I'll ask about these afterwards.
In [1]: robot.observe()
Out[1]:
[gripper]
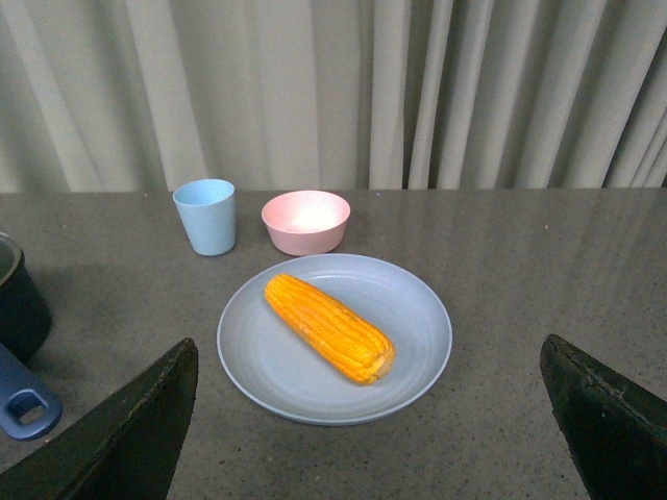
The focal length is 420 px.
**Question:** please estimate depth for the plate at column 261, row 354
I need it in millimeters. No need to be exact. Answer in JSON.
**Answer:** {"value_mm": 391}

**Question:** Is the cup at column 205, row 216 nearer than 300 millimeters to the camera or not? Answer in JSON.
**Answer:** {"value": false}

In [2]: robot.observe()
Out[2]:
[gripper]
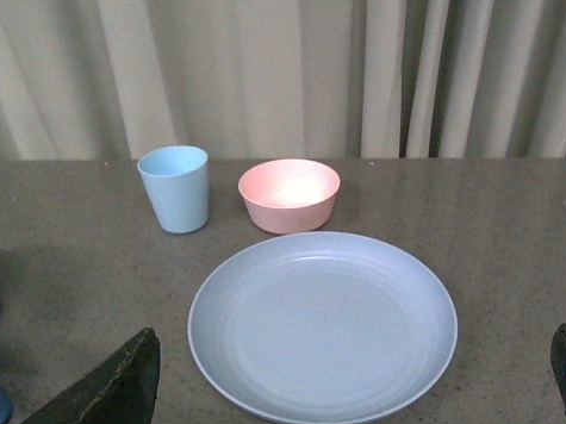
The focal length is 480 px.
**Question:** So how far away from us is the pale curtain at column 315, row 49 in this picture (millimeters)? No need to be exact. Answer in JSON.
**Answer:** {"value_mm": 638}

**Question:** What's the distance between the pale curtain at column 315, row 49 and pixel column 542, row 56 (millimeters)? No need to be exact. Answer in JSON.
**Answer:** {"value_mm": 321}

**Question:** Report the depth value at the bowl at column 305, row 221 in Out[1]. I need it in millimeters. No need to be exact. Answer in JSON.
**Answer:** {"value_mm": 606}

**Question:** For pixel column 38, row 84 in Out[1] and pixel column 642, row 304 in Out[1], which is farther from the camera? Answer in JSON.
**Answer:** {"value": "pixel column 38, row 84 in Out[1]"}

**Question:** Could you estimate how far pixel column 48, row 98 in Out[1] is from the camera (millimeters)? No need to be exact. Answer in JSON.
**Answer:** {"value_mm": 618}

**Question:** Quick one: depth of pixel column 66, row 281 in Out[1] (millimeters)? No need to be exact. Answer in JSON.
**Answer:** {"value_mm": 501}

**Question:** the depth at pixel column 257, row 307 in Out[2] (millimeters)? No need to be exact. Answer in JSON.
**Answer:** {"value_mm": 426}

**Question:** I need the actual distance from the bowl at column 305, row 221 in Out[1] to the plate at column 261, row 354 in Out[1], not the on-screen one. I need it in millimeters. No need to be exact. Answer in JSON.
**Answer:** {"value_mm": 260}

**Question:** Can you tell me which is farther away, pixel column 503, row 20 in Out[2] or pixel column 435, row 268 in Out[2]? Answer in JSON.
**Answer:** {"value": "pixel column 503, row 20 in Out[2]"}

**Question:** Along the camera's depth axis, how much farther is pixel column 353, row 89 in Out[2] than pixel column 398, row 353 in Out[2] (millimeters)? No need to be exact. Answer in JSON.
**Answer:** {"value_mm": 320}

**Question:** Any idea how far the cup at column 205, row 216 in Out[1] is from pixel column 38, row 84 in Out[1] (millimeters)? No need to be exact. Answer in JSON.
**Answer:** {"value_mm": 363}

